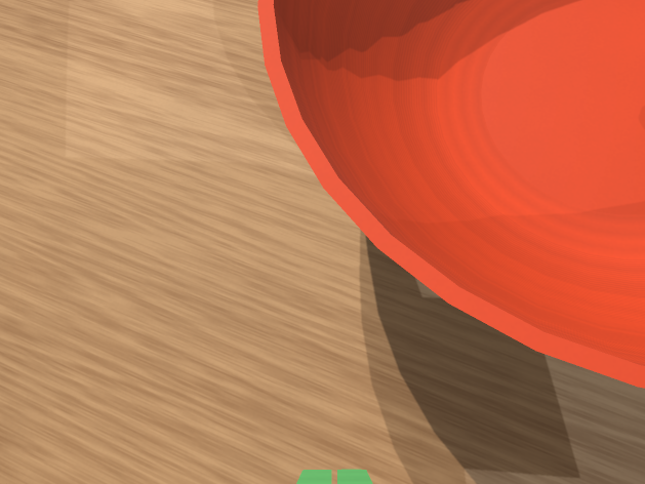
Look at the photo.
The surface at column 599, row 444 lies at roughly 12.2 cm from the camera.
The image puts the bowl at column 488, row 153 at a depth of 14.4 cm.
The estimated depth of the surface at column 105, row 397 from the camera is 13.7 cm.
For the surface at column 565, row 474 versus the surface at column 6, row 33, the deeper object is the surface at column 6, row 33.
